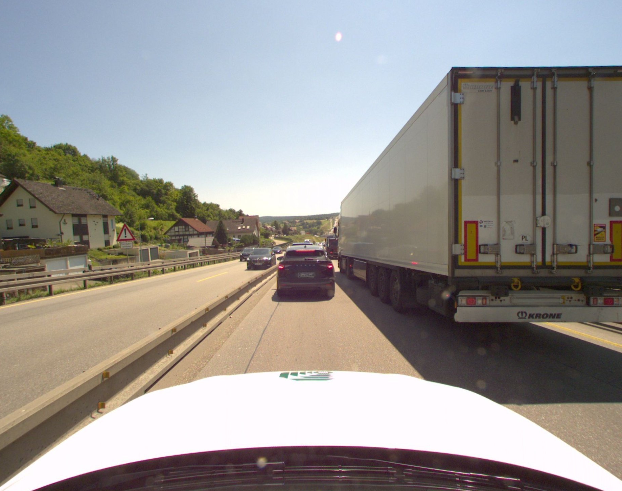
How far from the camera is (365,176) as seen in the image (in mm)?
10895

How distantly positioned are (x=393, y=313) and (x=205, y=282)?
1062cm

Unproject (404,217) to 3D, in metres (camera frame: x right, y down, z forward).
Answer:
(1.92, -0.56, 6.79)

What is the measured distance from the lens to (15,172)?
75331mm

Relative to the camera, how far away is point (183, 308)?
869 centimetres

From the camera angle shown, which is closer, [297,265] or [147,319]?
[147,319]

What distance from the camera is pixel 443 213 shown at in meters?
4.88

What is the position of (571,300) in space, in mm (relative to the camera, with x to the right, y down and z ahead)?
(3504, 729, 4491)

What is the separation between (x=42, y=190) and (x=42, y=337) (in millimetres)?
54865

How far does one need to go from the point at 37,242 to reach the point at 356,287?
45325 millimetres

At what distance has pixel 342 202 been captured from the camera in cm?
1763

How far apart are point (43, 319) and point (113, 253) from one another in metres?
49.2

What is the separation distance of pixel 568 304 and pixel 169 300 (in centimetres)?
969

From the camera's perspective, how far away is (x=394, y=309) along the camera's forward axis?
7.91m

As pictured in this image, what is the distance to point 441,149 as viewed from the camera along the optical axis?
196 inches

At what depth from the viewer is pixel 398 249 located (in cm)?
720

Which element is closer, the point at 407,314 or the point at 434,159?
the point at 434,159

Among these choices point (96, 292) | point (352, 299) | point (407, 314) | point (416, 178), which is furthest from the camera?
point (96, 292)

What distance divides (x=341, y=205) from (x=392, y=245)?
1081 centimetres

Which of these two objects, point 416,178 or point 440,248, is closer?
point 440,248

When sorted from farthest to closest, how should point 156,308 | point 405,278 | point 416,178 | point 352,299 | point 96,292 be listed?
point 96,292 → point 352,299 → point 156,308 → point 405,278 → point 416,178

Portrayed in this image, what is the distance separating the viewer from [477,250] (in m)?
4.30

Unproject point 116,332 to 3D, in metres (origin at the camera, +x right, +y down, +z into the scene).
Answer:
(-3.76, 1.66, 6.25)
